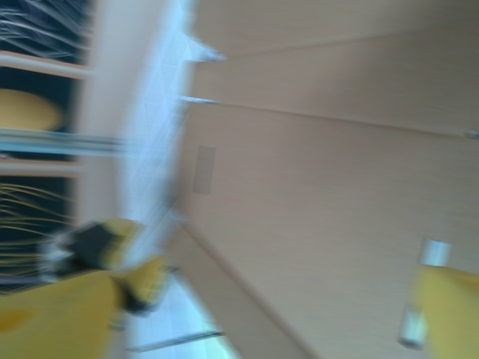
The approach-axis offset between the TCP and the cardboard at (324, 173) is 12.9 cm.
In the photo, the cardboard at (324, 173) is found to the right of the gripper.
